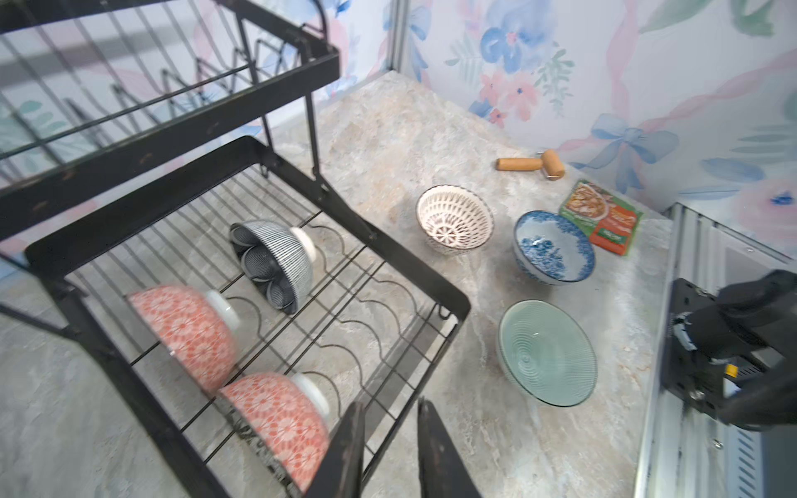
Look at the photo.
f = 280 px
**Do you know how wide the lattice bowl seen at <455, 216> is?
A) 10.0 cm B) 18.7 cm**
A

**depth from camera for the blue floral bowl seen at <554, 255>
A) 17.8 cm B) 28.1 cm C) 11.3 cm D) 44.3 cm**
D

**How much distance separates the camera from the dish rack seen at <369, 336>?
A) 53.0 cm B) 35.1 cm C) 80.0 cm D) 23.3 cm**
B

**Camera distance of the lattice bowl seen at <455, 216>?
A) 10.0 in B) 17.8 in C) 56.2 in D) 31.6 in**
B

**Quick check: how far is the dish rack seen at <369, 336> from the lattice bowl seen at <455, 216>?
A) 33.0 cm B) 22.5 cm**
B

